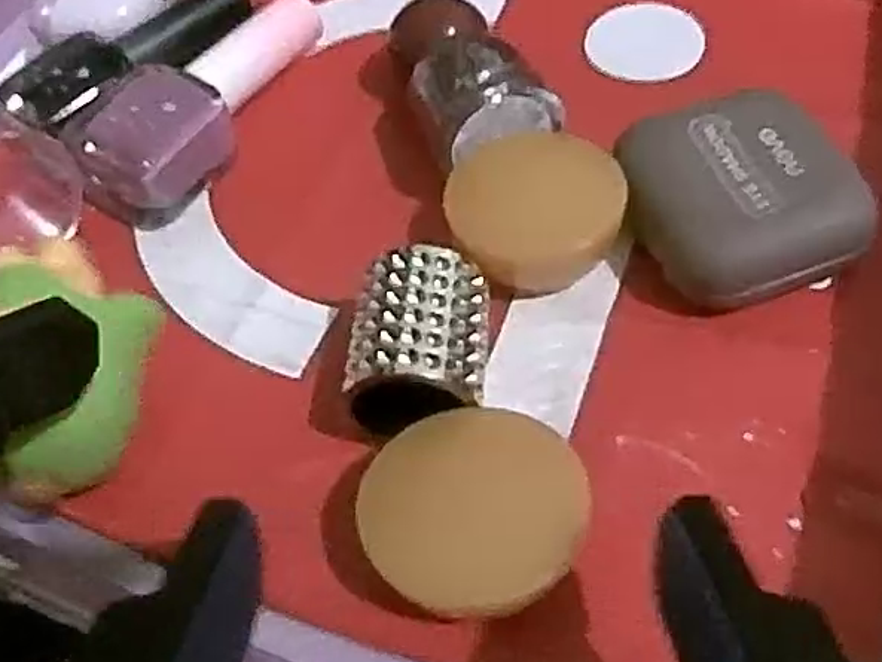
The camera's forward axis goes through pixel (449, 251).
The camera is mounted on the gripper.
Operator: Could you estimate the x, y, z coordinates of the tan disc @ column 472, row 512 relative to the camera? I'd like them in mm, and the axes are x right, y down, z forward.
Robot: (3, 36, 141)
